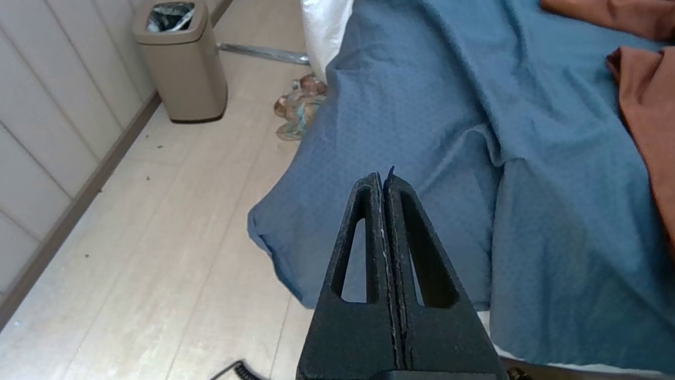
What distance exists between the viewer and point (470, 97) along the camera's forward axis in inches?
13.72

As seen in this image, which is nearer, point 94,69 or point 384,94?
point 384,94

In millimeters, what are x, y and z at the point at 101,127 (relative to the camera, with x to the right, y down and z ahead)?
(-715, -189, 1179)

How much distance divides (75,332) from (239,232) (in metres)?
0.462

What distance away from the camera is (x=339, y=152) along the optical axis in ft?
1.062

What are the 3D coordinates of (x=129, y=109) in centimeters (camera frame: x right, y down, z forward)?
(-68.5, -26.4, 128.3)

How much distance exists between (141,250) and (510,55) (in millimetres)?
1061

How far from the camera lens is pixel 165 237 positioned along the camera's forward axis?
1113 mm

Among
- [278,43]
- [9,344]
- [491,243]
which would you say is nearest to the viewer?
[491,243]

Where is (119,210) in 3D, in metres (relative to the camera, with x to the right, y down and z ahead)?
(-0.658, 0.062, 1.166)

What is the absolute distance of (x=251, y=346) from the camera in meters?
0.925

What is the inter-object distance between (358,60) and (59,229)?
1.105 metres

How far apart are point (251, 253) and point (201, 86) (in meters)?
0.586

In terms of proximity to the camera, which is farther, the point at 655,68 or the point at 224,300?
the point at 224,300

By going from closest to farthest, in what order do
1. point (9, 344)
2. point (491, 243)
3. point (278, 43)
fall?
point (491, 243) < point (9, 344) < point (278, 43)

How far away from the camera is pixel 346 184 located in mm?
328

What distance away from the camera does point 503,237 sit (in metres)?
0.325

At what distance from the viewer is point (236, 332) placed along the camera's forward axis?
0.946 m

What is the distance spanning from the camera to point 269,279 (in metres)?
1.031

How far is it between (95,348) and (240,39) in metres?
1.289

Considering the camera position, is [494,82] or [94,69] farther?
[94,69]

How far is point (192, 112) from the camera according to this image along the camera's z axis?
1347 mm

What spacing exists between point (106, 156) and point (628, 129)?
52.11 inches
